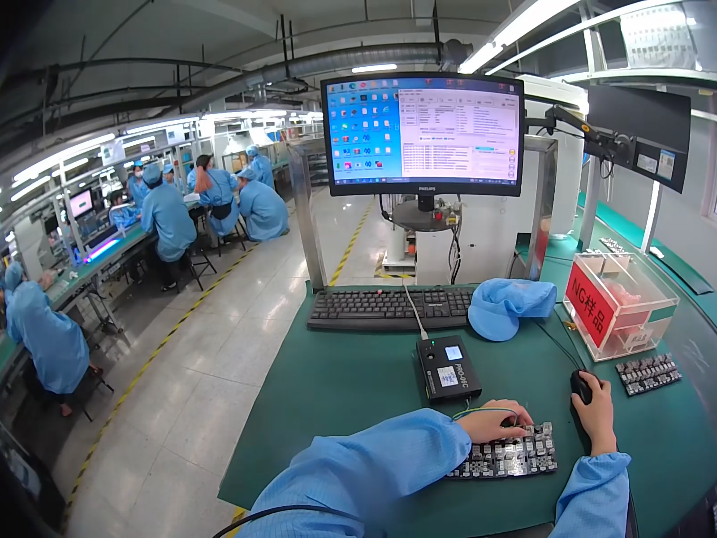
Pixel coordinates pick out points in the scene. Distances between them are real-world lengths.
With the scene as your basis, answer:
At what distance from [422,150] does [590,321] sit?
571 millimetres

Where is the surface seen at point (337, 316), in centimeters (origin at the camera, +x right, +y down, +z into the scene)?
(-5.4, 11.9, 68.4)

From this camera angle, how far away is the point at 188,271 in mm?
2576

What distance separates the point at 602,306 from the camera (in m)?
0.43

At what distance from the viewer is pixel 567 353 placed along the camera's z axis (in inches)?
18.25

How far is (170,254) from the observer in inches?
81.55

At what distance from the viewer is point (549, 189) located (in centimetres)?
55.7

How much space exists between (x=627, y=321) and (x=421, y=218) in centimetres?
61.9

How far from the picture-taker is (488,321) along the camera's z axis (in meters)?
0.58

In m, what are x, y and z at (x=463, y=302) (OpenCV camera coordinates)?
(0.262, 0.085, 0.659)

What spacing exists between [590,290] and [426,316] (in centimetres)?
42.4

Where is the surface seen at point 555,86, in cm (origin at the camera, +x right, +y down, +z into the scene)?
(70.7, -68.4, 65.8)

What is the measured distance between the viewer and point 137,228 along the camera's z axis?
1831mm

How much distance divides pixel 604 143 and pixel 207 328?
236.8cm

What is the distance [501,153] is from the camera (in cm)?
49.5

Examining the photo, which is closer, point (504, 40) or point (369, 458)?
point (369, 458)

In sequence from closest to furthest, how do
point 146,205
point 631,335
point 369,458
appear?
point 369,458
point 631,335
point 146,205

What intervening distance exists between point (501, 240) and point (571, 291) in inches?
16.48

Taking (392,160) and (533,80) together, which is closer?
(392,160)

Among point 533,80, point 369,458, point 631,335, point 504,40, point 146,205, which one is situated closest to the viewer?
point 369,458

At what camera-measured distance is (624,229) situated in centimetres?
96.9

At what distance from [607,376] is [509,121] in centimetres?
60.5
